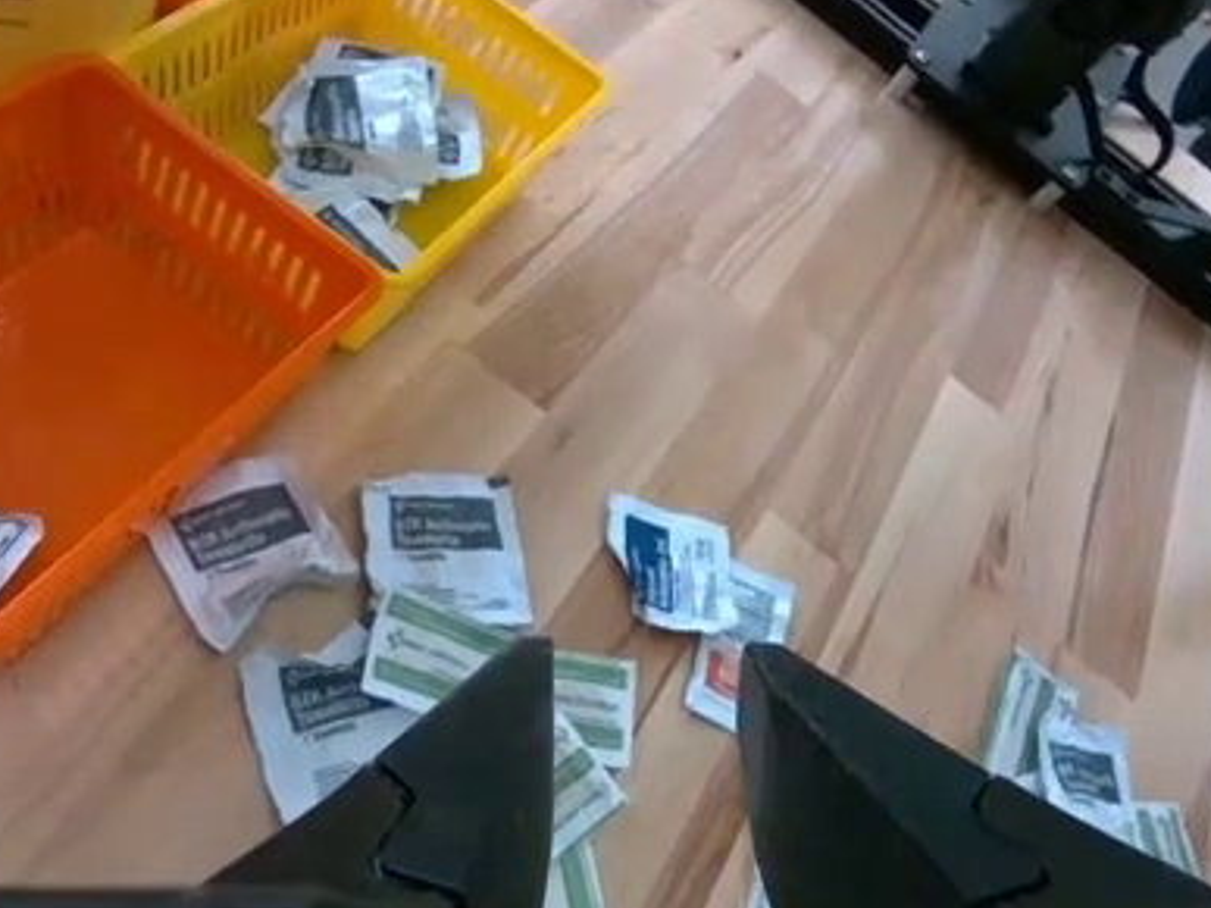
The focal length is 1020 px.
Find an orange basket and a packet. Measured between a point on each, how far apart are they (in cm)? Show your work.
Orange basket: pixel (42, 286), depth ≈ 31.2 cm
Packet: pixel (245, 540), depth ≈ 30.0 cm
Difference across the image ≈ 10.3 cm
Depth difference = 31.2 - 30.0 = 1.2 cm
Straight-line distance = sqrt(difference across the image^2 + depth difference^2) = sqrt(10.3^2 + 1.2^2) = 10.4 cm
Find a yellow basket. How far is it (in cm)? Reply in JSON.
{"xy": [223, 51], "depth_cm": 33.9}
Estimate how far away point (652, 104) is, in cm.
49.3
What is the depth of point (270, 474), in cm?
31.4
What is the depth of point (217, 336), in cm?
32.6
